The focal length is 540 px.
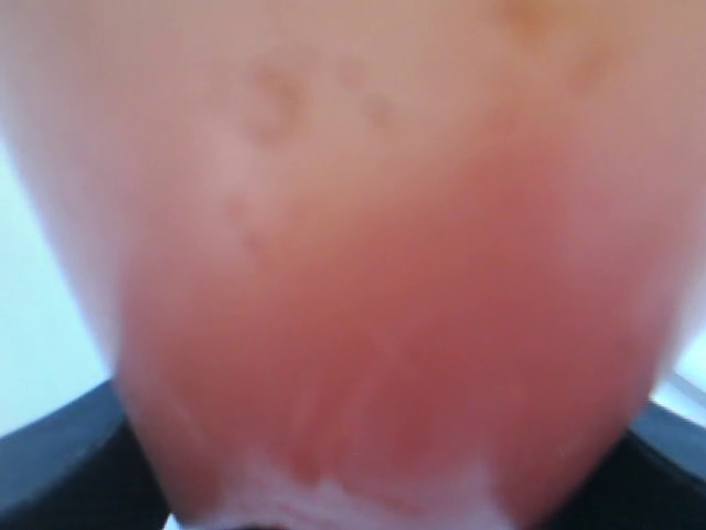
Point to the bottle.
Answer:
[364, 277]

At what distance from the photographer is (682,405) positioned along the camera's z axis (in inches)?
8.03

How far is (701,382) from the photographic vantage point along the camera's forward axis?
20.2 cm
